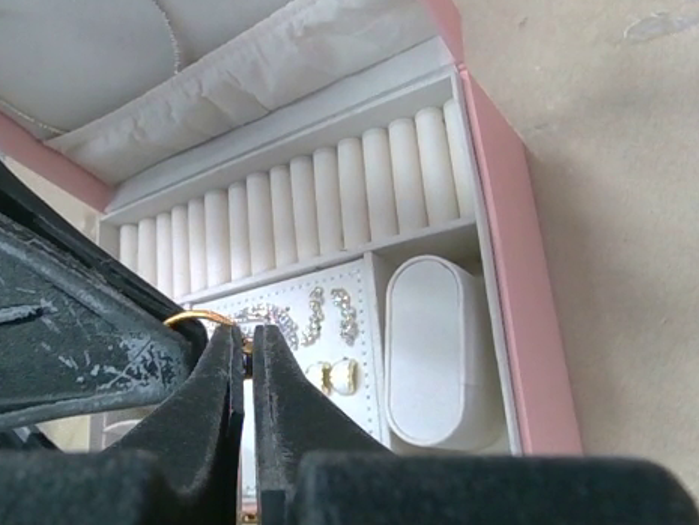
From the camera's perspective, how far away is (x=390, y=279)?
26.5 centimetres

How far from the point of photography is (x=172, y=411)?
9.1 centimetres

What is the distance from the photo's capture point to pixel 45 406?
13.0cm

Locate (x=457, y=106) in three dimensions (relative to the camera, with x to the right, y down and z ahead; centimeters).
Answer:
(4.2, -6.2, 27.1)

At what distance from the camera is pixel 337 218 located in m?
0.308

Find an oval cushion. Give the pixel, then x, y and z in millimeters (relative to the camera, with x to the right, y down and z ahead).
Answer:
(433, 351), at (30, 33, 249)

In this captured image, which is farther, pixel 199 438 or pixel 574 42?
pixel 574 42

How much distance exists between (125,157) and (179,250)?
5.9 centimetres

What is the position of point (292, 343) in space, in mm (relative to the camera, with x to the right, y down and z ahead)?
(-26, 36, 291)

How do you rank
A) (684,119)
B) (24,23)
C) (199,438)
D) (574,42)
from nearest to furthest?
1. (199,438)
2. (24,23)
3. (684,119)
4. (574,42)

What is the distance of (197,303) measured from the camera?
1.082 ft

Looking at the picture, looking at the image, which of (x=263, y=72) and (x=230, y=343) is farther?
(x=263, y=72)

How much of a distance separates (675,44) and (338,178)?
0.164 meters

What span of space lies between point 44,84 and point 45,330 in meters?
0.226

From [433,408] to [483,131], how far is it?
0.372 ft

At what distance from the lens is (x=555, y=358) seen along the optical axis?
0.956ft

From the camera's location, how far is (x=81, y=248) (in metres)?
0.143

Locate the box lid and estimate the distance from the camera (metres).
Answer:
(57, 20), 0.277 metres

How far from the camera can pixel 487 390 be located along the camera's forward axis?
241 millimetres
